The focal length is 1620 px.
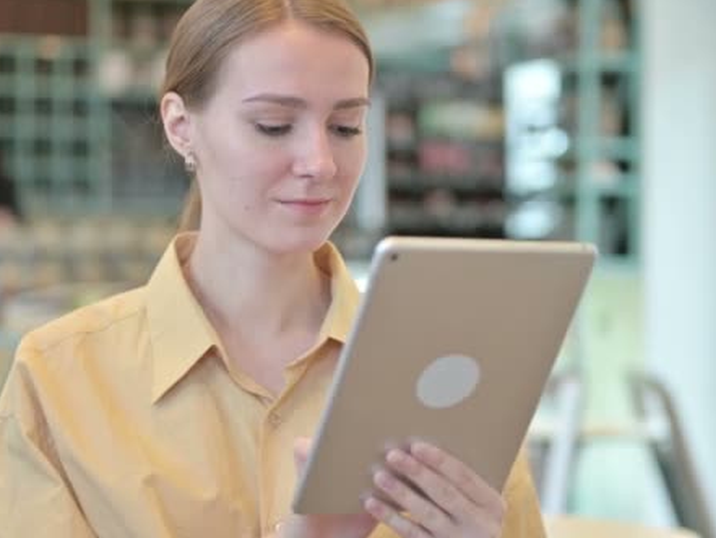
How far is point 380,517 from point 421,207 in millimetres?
6498

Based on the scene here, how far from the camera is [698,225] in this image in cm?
636

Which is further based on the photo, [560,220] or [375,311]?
[560,220]

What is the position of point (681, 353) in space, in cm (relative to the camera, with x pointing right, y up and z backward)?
(127, -33, -635)

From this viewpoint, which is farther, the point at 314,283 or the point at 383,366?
the point at 314,283

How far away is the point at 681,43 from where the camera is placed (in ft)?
21.0

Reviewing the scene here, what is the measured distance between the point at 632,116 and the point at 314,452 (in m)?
5.85

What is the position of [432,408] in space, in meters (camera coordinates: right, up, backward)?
(0.06, -0.12, -1.41)

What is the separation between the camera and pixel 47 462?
1594 millimetres

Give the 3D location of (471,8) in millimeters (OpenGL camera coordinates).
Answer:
(560, 1280, -7990)

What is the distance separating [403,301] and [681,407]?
16.8 feet

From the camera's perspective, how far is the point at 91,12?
9839 millimetres

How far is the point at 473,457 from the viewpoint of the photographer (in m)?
1.46

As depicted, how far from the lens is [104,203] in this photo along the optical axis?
9.74 m

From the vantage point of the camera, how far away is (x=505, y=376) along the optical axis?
1454 millimetres

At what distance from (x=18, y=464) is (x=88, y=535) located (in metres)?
0.10

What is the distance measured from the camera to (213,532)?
1619 mm

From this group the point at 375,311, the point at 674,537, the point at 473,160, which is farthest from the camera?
the point at 473,160

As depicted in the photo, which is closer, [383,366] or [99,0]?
[383,366]

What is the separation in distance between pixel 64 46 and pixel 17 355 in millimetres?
8337

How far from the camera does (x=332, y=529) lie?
58.3 inches

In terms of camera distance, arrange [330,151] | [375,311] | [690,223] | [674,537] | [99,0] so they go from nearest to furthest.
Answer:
[375,311] < [330,151] < [674,537] < [690,223] < [99,0]

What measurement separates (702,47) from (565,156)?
1.09 m
